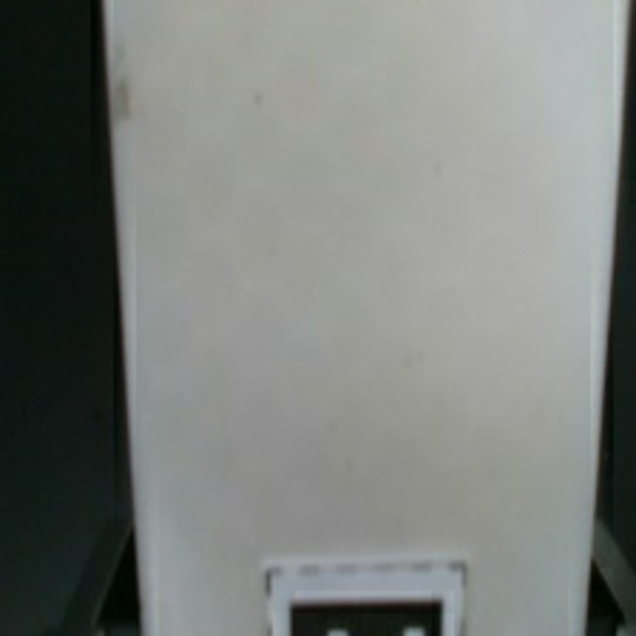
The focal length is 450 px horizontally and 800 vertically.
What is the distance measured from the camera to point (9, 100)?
212 mm

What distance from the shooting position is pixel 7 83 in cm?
21.1

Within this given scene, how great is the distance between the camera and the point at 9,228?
0.221m

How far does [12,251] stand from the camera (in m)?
0.223

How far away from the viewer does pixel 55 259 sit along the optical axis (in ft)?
0.729

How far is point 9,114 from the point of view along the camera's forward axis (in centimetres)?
21.3

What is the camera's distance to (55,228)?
220 mm

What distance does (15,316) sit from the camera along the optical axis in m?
0.227

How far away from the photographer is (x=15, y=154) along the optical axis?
0.215 meters
